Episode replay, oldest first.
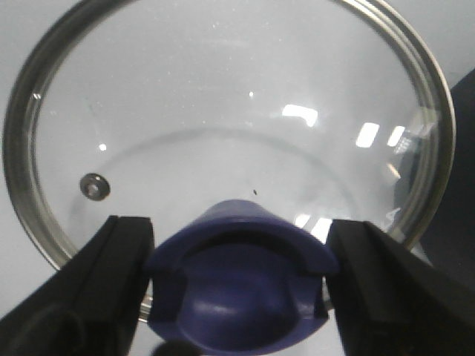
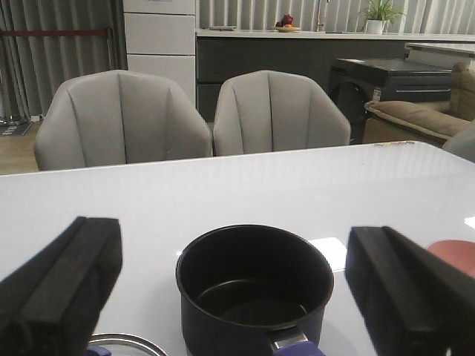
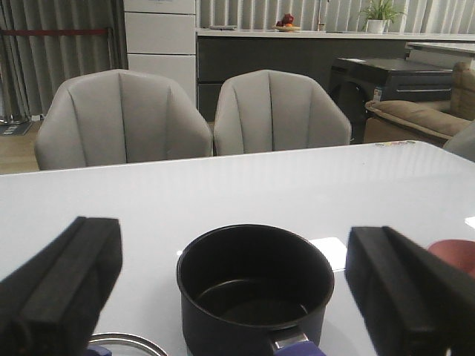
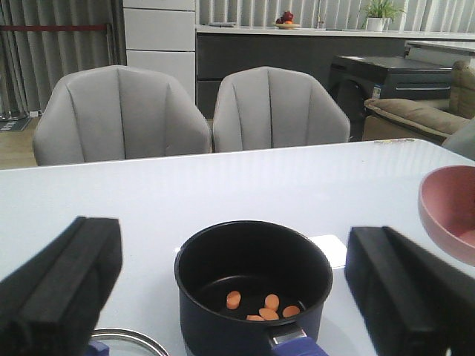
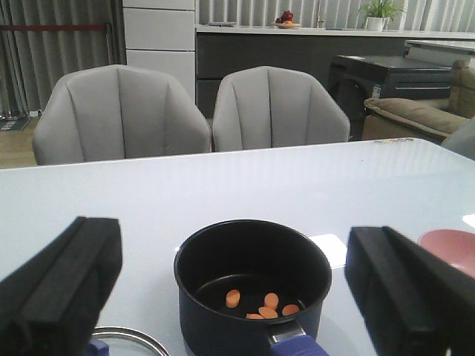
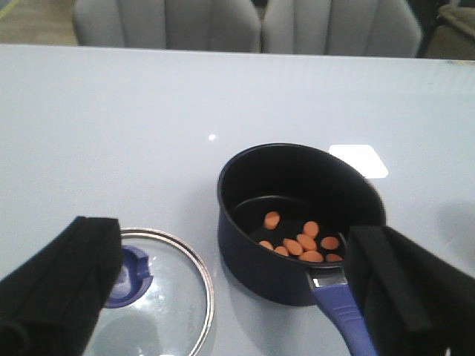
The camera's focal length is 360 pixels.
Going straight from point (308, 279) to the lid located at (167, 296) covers 14cm.
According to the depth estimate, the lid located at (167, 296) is 36cm from the camera.
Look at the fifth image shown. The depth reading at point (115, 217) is 64cm.
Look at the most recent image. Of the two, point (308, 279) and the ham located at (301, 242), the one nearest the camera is point (308, 279).
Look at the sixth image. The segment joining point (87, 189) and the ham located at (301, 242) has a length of 27cm.
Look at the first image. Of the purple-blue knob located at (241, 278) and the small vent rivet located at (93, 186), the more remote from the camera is the small vent rivet.
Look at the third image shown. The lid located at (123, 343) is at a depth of 40cm.
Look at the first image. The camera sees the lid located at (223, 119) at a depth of 21cm.
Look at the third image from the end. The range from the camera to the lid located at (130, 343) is 40cm.
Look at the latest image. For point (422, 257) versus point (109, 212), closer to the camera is point (422, 257).
